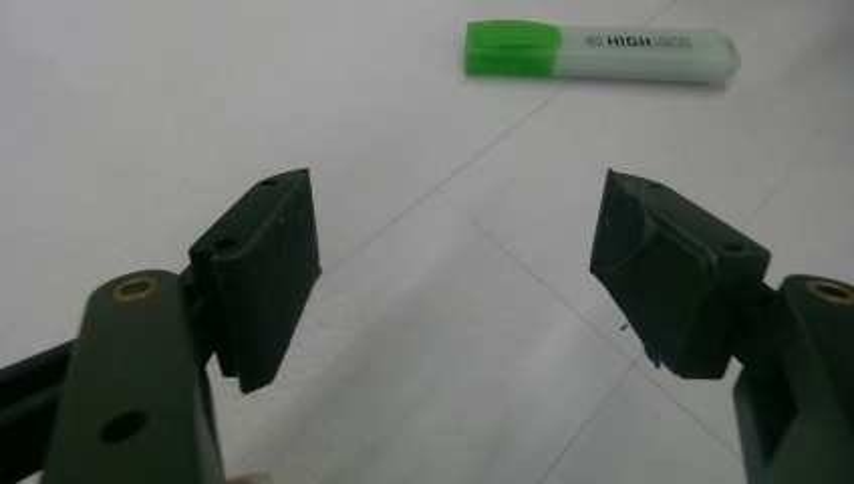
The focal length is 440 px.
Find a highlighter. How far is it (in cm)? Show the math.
Position in the image: (514, 47)
Edge pixels: (465, 46), (737, 56)
Span in the image = √((737 - 465)² + (56 - 46)²) = 272 px
True span ≈ 11.7 cm
Distance from the camera = focal length · true span / span in the image = 440 · 11.7 / 272 = 18.9 cm
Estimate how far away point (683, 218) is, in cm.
8.4
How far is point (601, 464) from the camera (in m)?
0.127
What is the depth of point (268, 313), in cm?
8.4
